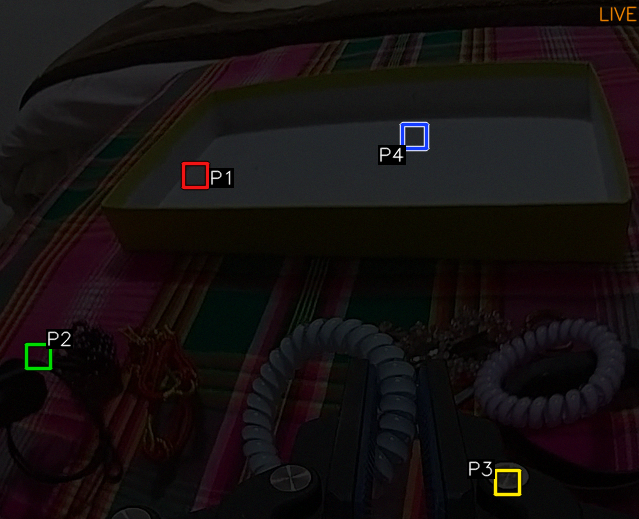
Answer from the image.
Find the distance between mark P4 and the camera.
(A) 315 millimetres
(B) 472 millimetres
A

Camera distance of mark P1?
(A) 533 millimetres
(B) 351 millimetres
B

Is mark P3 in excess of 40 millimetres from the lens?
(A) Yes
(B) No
A

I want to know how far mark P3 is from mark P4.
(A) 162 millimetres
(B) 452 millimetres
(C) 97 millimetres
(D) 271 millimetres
D

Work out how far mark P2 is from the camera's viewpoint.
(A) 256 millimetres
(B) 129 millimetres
A

